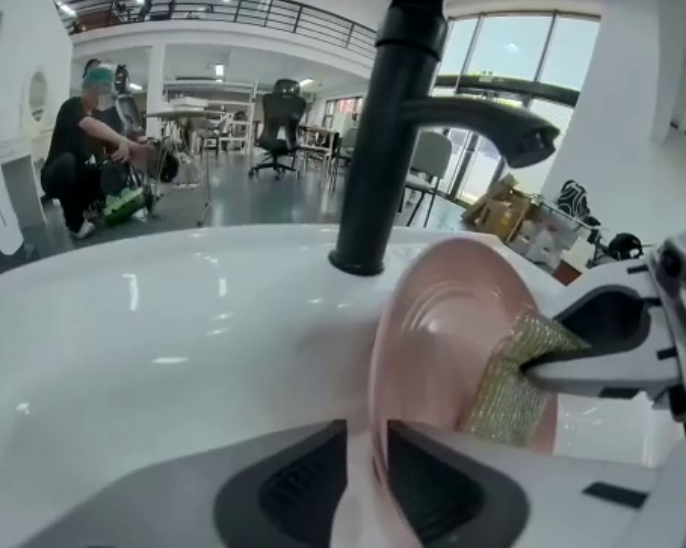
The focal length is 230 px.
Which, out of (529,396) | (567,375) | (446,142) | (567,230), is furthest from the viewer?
(567,230)

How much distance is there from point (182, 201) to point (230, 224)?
0.694 m

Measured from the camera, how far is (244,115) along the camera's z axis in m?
4.365

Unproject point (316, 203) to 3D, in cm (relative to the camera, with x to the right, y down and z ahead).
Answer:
(-25.0, -66.5, 213.8)

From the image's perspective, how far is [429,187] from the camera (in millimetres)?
1672

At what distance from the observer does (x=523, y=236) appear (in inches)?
101.18

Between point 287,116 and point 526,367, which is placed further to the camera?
point 287,116

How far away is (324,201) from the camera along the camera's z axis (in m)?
2.248

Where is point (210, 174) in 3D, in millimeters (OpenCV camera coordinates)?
(-1646, -1270, 2643)

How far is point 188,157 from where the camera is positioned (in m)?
3.545

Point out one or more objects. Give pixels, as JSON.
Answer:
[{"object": "pink plate", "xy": [438, 329]}]

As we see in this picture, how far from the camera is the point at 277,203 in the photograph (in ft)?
6.420

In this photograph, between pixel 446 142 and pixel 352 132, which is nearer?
pixel 446 142

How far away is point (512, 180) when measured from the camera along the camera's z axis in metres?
2.661

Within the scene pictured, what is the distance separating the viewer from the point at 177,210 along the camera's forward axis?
1.503 meters

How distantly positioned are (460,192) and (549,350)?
503.8cm

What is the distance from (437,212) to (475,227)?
24.03 inches

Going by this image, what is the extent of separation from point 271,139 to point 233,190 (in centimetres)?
95.0
